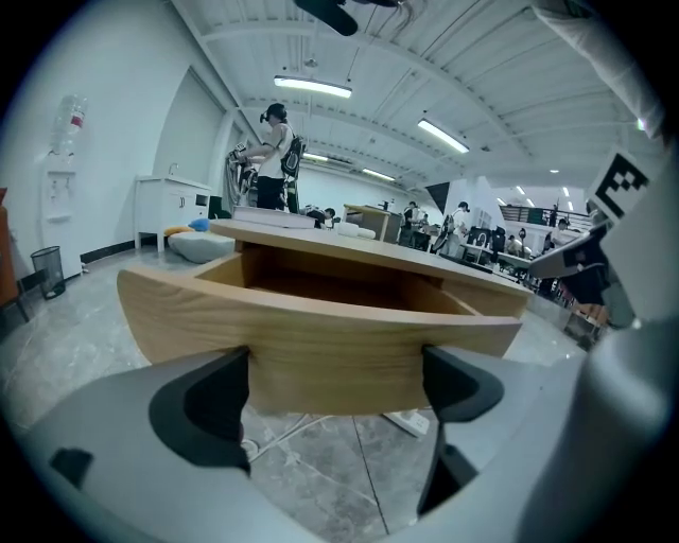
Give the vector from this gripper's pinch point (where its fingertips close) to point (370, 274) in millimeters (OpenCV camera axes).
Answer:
(72, -46, 275)

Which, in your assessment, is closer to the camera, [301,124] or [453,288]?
[453,288]

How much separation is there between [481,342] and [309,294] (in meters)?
0.257

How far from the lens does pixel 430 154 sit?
120.26 inches

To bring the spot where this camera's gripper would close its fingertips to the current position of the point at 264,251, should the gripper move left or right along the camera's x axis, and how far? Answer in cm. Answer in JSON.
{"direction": "left", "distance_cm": 15.5}

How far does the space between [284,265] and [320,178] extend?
561.4cm

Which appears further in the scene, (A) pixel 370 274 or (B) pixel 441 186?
(B) pixel 441 186

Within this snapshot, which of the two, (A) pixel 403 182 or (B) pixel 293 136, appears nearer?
(B) pixel 293 136

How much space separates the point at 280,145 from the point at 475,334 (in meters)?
1.736

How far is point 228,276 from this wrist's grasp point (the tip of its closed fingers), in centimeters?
16.6

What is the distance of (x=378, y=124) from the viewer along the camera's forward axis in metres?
2.710

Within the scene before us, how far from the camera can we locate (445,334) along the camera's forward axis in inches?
4.58

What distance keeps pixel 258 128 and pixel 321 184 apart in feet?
8.534

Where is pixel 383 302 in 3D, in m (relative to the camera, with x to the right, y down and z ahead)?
(0.091, 0.063, 0.311)

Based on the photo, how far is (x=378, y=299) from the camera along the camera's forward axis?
320 millimetres

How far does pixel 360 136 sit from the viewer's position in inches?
131.88

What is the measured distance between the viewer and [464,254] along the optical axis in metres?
3.348

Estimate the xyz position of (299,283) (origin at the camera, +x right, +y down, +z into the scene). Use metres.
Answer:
(-0.075, 0.025, 0.315)

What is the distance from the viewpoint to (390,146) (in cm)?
351.7

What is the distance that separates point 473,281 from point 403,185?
6.450 metres

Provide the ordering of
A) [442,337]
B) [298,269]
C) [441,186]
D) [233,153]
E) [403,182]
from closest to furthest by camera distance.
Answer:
[442,337] < [298,269] < [233,153] < [441,186] < [403,182]

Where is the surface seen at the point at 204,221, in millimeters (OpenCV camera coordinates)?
(-1551, -583, 1516)

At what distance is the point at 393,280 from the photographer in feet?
1.290

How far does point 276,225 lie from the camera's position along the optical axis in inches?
14.65

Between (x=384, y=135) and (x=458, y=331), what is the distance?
415.4 cm

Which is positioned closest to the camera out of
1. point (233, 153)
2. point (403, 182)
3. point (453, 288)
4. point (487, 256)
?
point (453, 288)
